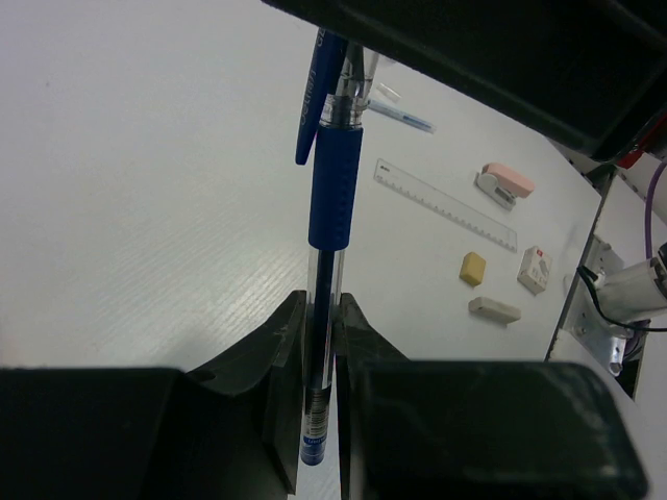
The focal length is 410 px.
Which one is less deep in the scene, pixel (617, 254) or pixel (314, 391)? pixel (314, 391)
Please tell me the depth of pixel (65, 243) as seen from the camera. Answer in centimetres. Roughly is fine. 28 centimeters
How far off is pixel (640, 135) from whoever took this picture, in centimetres? Roughly is fine. 9 centimeters
Who's closer to the camera, pixel (137, 264) or pixel (110, 99)? pixel (137, 264)
Estimate depth: pixel (139, 31). Answer in centimetres. Roughly is fine. 39 centimeters
Not the pixel distance, the real one: how far is pixel (314, 391) from pixel (110, 99), in centimetres? Roughly is fine. 34 centimeters
Find the distance between pixel (139, 31) and pixel (640, 135). Answer in centimetres. Roughly is fine. 44 centimeters
